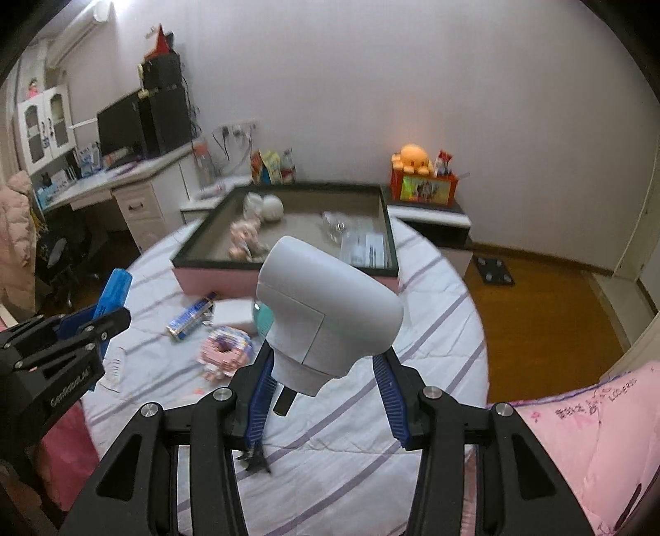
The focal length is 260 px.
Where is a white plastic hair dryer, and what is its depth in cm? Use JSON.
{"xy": [325, 313], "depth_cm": 8.3}
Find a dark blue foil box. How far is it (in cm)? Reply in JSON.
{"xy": [191, 315], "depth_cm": 27.3}
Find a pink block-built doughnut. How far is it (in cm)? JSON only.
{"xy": [225, 349], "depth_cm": 24.0}
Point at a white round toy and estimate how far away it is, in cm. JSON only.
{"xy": [268, 205], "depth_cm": 40.8}
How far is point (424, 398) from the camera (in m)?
0.07
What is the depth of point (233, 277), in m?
0.29
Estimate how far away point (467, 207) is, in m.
1.36
